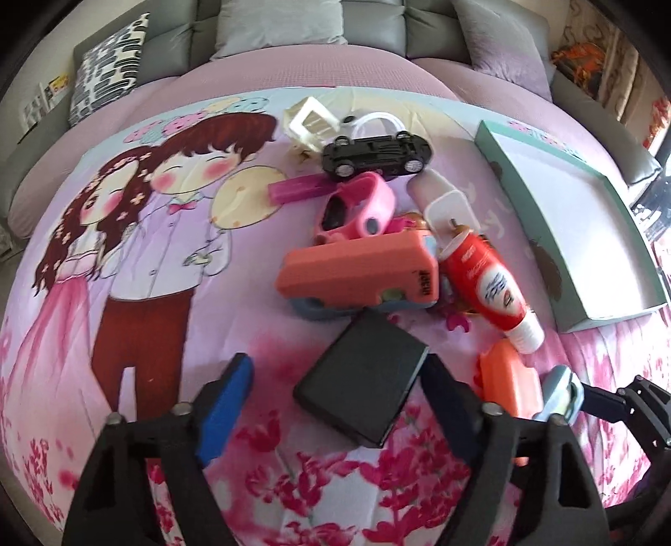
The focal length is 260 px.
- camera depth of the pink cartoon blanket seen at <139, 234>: 6.2 inches
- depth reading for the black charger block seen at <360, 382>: 3.7 inches
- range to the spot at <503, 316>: 4.1 inches
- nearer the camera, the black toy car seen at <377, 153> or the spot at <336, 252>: The spot at <336, 252>
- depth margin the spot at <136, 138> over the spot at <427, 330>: 3.8 inches
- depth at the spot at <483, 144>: 8.2 inches
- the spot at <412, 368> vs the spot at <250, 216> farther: The spot at <250, 216>
